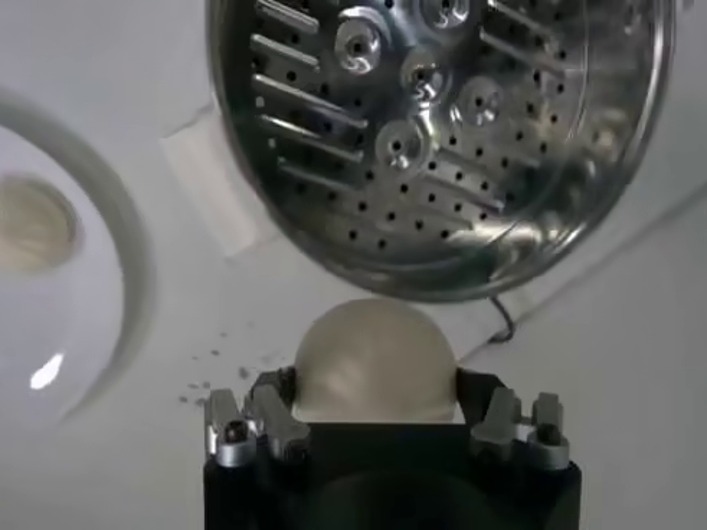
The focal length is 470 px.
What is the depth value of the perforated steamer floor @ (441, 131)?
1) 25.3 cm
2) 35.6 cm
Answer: 2
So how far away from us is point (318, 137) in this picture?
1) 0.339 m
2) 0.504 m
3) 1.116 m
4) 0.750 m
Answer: 1
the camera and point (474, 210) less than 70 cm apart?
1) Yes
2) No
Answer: 1
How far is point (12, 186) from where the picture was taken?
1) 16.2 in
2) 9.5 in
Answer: 1
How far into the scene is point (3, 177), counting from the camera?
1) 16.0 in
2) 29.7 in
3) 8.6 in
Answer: 1
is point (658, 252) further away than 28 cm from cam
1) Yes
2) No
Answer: 1
